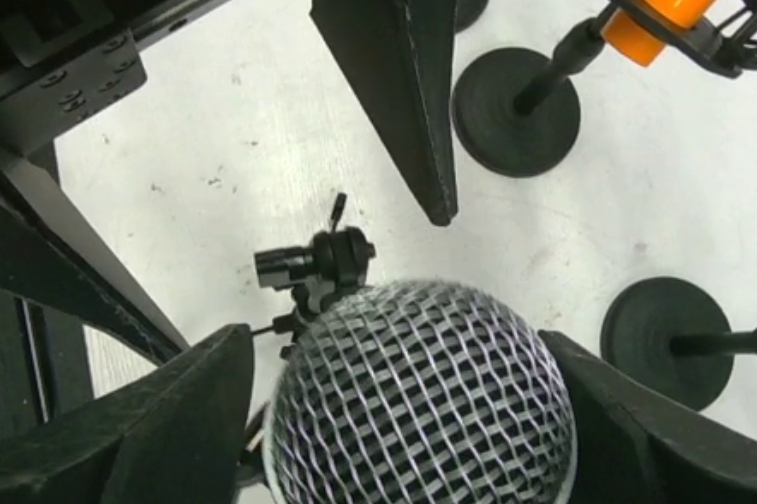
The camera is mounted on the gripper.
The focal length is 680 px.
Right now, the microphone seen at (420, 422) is 1.8 inches from the gripper tips.
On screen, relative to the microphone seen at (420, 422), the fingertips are higher.
